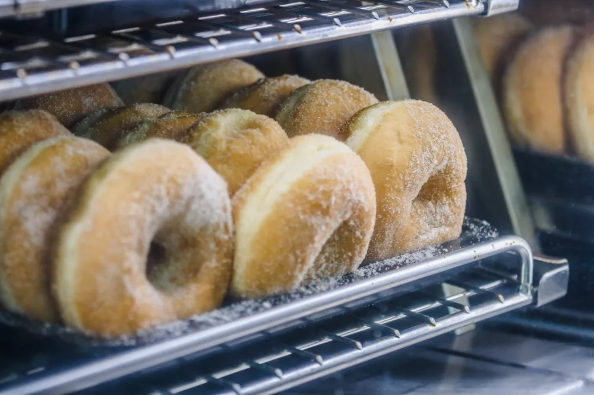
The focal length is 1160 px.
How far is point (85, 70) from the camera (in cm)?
49.7
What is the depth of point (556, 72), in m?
0.73
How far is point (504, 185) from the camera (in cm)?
70.9
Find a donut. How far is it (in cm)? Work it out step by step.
Position in the image: (128, 235)
Opposite edges: (79, 329), (202, 160)
Span in pixels = sqrt((202 - 79)^2 + (329 - 160)^2) = 209 px
Physical span: about 9.3 cm
Depth = focal length * physical span / span in pixels = 1160 * 9.3 / 209 = 51.6 cm
